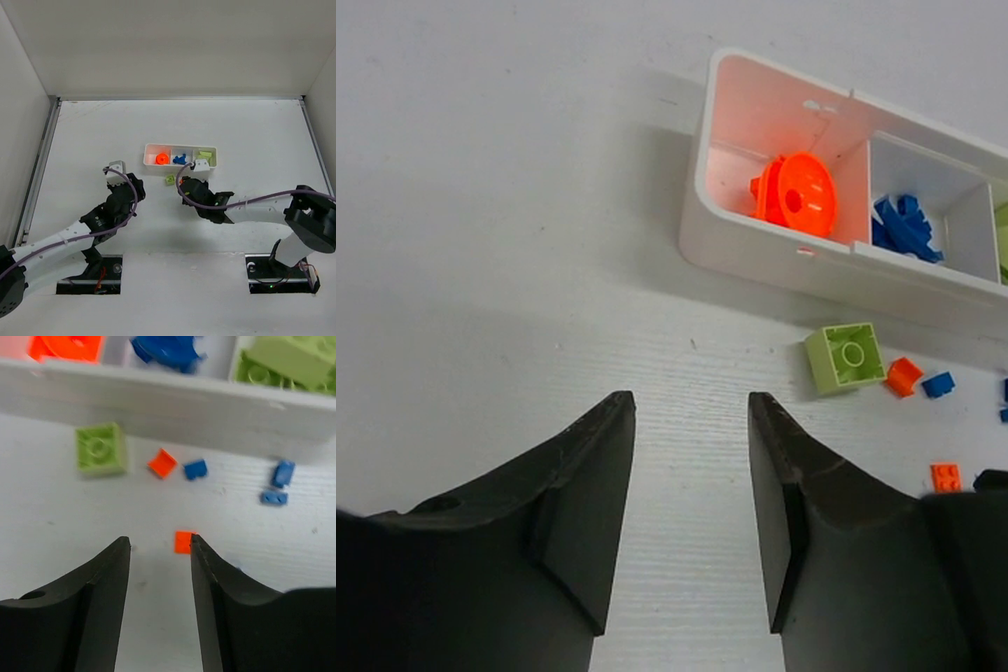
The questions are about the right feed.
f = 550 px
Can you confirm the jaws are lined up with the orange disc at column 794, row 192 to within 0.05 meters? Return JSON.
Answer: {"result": false}
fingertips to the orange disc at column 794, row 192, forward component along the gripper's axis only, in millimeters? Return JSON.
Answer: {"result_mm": 168}
